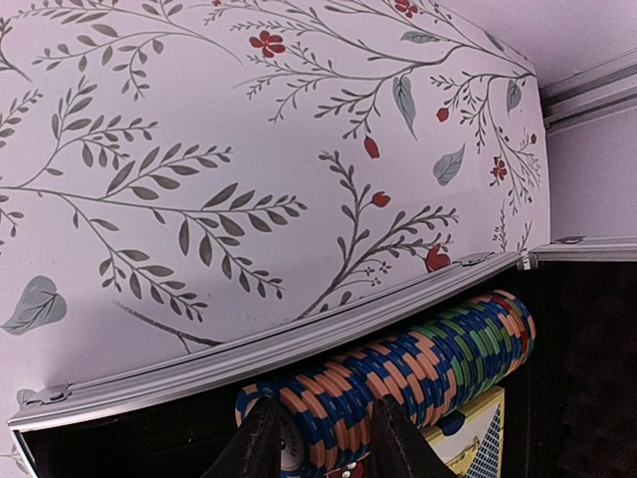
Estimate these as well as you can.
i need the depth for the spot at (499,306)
122 millimetres

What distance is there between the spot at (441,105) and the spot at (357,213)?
81 millimetres

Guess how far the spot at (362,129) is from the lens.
144 millimetres

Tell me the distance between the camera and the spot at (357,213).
141 millimetres

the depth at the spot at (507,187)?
178 millimetres

